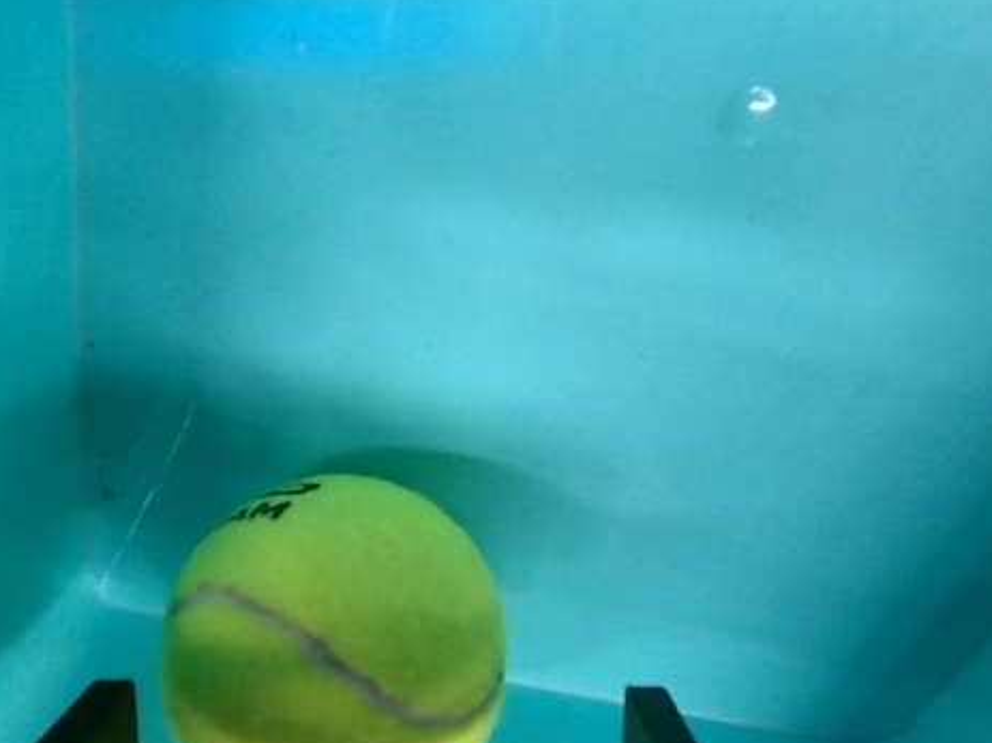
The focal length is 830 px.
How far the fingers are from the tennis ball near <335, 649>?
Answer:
I'd put it at 0.034 metres.
